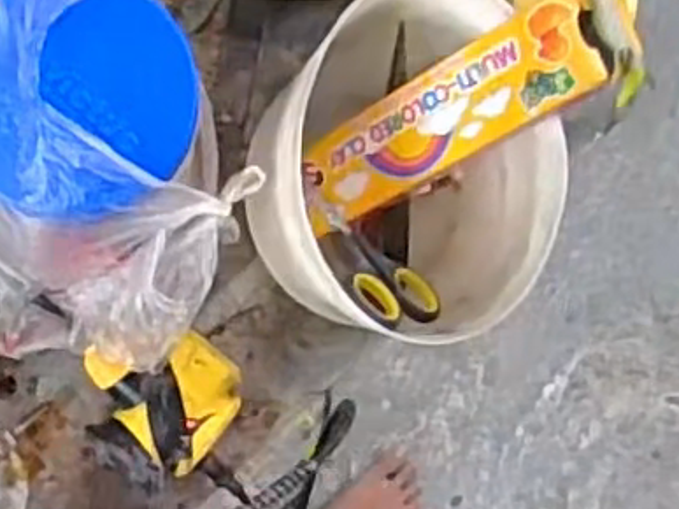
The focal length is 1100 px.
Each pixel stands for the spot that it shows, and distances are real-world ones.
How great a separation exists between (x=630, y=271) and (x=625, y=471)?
0.265 meters

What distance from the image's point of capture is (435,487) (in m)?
1.402

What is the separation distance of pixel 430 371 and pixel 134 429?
2.844ft

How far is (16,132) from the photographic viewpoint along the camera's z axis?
1.632ft

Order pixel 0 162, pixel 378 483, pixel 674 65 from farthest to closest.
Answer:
pixel 674 65 > pixel 378 483 > pixel 0 162

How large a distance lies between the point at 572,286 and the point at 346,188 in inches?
37.17

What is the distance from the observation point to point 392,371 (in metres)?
1.396

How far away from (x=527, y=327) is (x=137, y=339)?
0.971 metres

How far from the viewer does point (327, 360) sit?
0.648 m

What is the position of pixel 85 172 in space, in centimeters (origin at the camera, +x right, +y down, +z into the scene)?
(-11.6, -3.7, 49.5)

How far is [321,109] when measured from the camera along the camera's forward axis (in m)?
0.681

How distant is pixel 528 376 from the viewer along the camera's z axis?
1.453 meters

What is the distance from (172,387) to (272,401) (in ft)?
0.248

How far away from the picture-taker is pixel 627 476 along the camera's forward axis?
1.457 meters

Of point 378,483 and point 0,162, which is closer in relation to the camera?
point 0,162

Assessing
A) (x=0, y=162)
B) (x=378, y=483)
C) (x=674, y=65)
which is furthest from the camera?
(x=674, y=65)

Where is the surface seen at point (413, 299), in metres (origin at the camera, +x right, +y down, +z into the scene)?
(0.039, 0.024, 0.586)

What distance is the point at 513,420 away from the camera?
1441 millimetres

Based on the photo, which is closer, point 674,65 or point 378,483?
point 378,483

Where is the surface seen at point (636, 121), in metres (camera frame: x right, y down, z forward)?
(0.400, -0.178, 1.523)

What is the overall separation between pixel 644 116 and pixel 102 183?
3.799 ft

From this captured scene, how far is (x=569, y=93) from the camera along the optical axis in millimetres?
506
